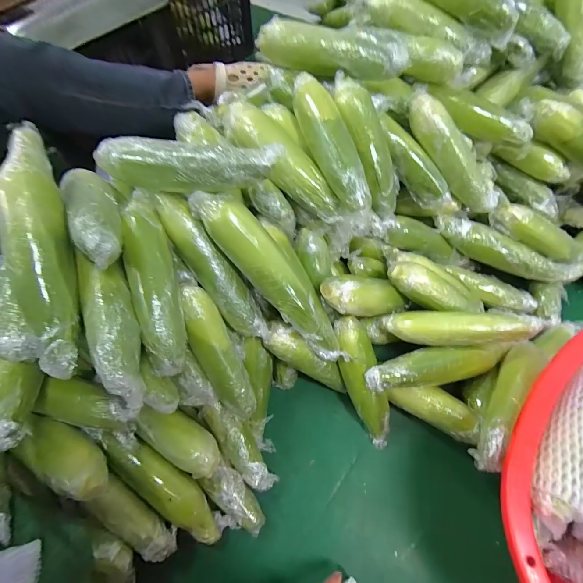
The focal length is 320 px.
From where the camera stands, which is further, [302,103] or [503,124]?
[503,124]

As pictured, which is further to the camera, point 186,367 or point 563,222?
point 563,222

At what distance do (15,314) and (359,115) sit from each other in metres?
0.48

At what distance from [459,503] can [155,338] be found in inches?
18.74

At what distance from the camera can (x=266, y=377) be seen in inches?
20.21

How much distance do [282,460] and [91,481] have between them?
0.27m

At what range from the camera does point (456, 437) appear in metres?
0.47

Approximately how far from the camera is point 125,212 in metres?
0.39

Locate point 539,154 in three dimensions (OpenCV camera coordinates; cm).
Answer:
(44.5, -24.6, 58.0)

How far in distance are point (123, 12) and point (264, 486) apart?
3.739 ft

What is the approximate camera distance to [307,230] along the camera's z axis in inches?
18.92

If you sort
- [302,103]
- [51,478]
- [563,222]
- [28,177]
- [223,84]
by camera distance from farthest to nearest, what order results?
[223,84] > [563,222] > [302,103] > [51,478] > [28,177]

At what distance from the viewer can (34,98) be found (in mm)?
634

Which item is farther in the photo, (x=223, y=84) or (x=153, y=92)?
(x=223, y=84)

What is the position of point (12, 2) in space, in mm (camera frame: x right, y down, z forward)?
(-616, -638, 714)

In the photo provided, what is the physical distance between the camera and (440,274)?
52.3cm

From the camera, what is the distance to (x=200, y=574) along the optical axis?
1.440 feet

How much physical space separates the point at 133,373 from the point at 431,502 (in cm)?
45.2

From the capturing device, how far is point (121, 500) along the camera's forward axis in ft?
1.34

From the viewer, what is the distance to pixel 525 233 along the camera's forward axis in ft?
1.84

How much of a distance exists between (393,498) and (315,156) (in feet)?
1.67

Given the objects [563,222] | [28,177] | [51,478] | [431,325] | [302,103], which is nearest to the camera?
[28,177]

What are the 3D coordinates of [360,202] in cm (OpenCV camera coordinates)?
(8.7, -11.3, 40.9)
